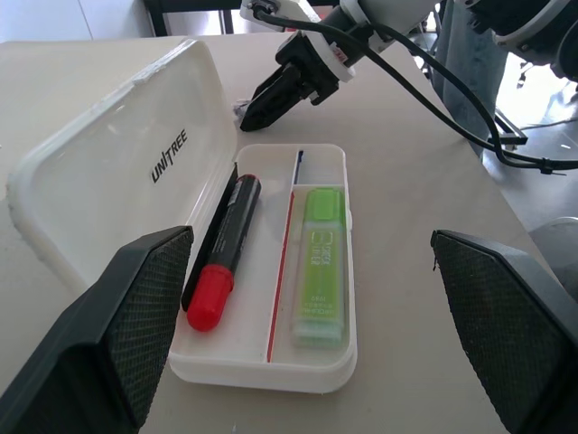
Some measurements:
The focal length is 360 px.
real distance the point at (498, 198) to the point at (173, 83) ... 23.7 cm
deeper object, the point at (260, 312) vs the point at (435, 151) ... the point at (435, 151)
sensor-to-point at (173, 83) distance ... 18.9 cm
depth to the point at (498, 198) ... 26.3 cm
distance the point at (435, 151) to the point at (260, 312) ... 22.4 cm
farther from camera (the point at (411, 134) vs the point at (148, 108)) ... the point at (411, 134)
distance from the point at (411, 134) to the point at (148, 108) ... 25.5 cm
